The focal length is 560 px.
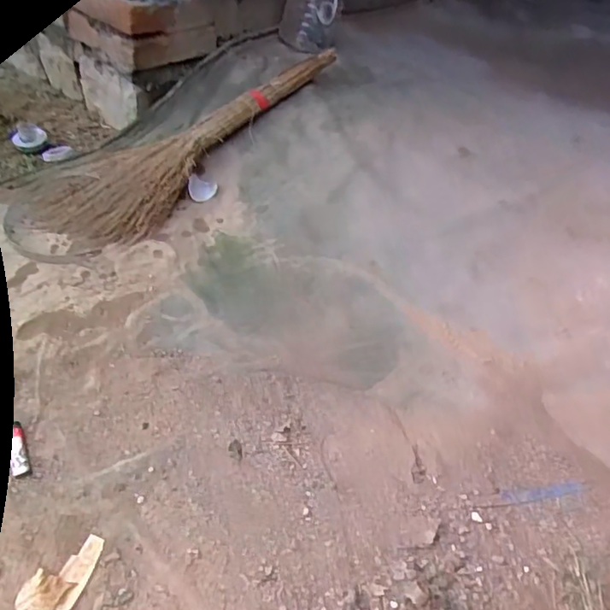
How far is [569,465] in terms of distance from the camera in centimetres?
74.5

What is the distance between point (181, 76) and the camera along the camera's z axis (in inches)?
49.71

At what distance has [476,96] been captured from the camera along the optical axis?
1.335m

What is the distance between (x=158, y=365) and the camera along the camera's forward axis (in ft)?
2.672

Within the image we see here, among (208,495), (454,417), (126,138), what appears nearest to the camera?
(208,495)

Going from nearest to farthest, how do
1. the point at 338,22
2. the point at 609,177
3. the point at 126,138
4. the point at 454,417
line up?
the point at 454,417, the point at 609,177, the point at 126,138, the point at 338,22

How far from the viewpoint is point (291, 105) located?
116.1cm

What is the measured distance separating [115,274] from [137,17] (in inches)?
22.21

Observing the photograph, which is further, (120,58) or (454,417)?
(120,58)

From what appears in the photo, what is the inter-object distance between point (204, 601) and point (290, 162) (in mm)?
803

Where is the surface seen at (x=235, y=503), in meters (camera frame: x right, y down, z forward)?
(-0.083, 0.237, 0.672)

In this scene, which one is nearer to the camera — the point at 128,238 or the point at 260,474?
the point at 260,474

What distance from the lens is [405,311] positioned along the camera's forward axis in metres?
0.915

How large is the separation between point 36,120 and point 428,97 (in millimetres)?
893

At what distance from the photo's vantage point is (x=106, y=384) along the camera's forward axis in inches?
30.52

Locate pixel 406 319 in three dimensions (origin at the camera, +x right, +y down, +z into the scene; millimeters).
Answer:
(162, 24, 901)

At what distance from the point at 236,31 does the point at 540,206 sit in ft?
2.660

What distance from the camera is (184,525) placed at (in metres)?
0.646

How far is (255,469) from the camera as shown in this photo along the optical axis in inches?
27.92

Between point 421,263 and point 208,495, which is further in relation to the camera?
point 421,263

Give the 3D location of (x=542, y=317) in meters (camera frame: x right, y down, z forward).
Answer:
(0.363, 0.019, 0.863)

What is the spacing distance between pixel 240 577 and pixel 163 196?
68.0 cm

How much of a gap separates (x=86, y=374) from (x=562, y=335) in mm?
693
